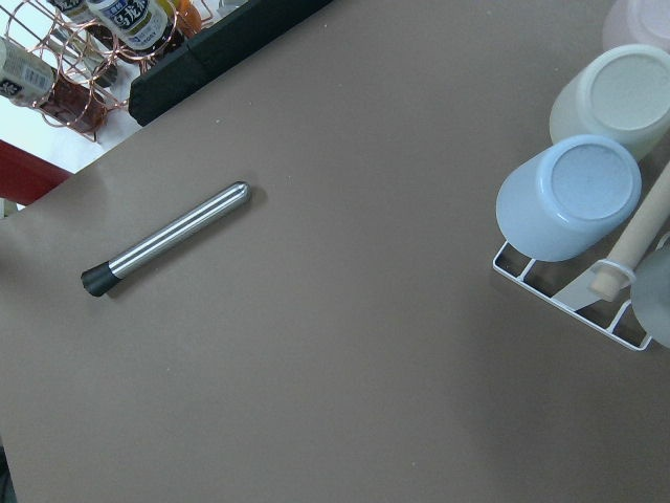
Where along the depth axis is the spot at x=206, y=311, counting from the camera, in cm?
50.3
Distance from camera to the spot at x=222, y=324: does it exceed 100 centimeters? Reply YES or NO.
NO
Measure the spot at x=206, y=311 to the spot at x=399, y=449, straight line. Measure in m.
0.232
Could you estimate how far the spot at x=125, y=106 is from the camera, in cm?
70.9
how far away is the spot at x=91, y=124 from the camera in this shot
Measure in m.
0.696
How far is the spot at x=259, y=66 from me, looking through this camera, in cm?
54.9
